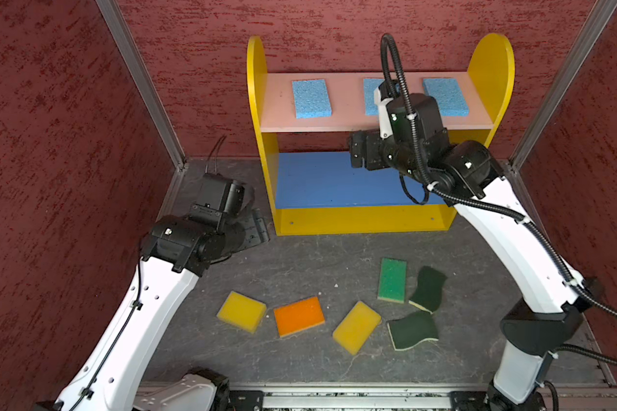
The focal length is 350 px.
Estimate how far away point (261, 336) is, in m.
0.863
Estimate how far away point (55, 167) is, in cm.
71.9
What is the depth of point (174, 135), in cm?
119.7
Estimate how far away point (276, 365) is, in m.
0.820
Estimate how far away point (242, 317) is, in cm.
87.6
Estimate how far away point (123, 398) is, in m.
0.393
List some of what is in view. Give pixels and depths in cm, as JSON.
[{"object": "orange sponge", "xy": [292, 318], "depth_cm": 87.5}, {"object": "yellow sponge", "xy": [354, 333], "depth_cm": 85.5}, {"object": "green yellow scrub sponge", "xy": [392, 279], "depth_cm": 93.7}]
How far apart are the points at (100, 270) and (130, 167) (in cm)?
28.8
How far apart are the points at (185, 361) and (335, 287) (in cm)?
39.8
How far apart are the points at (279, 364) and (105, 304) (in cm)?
46.6
